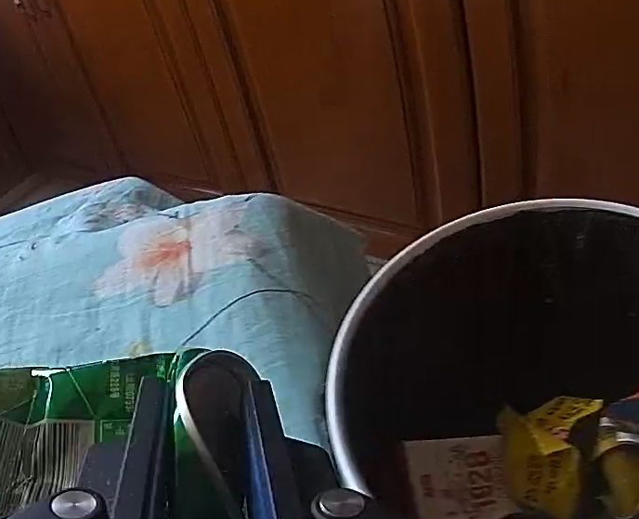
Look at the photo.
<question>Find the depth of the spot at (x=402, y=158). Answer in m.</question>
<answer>0.833 meters</answer>
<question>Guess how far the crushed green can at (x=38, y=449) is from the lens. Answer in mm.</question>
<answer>110 millimeters</answer>
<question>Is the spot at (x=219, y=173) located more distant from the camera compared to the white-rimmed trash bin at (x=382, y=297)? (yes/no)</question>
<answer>yes</answer>
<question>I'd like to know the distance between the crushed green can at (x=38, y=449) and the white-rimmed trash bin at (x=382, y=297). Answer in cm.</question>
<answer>17.0 centimeters</answer>
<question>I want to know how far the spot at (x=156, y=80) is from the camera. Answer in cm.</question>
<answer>102.2 centimeters</answer>
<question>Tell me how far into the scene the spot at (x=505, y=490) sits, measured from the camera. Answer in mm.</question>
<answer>262 millimeters</answer>
